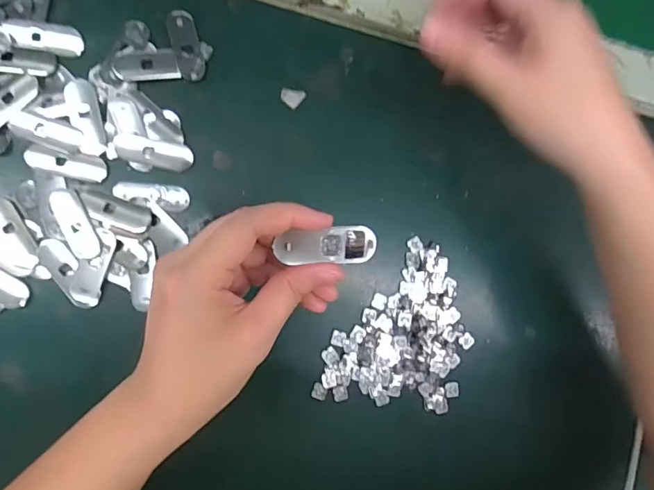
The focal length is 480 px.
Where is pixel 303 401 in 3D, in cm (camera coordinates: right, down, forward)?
(-1.7, 11.2, 34.2)

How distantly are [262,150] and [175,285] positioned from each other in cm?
16.4

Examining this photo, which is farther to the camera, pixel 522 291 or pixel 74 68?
pixel 522 291

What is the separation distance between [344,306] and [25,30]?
288 millimetres

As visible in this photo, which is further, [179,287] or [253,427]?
[253,427]

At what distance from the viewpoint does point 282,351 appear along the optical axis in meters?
0.34

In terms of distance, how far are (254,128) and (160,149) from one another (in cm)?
6.8

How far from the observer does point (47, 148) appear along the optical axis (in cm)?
32.0

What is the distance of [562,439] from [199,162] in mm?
343

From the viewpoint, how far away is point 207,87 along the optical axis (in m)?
0.34

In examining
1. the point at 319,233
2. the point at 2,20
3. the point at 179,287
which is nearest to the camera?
the point at 179,287

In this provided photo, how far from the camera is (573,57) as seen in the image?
9.09 inches

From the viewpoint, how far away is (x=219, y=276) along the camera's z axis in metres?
0.21

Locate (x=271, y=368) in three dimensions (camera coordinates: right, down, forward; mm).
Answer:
(-40, 88, 340)

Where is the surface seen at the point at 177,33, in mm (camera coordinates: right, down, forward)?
(-105, -149, 335)

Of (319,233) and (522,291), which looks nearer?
(319,233)

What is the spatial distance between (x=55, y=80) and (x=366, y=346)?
28.3 cm

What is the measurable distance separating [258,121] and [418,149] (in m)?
0.12

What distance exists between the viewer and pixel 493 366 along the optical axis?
360 mm

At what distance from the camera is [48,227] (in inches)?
12.56

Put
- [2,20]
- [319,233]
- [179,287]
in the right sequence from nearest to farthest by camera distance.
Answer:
1. [179,287]
2. [319,233]
3. [2,20]

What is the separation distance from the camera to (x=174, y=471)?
324 mm

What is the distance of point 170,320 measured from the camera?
0.21 metres
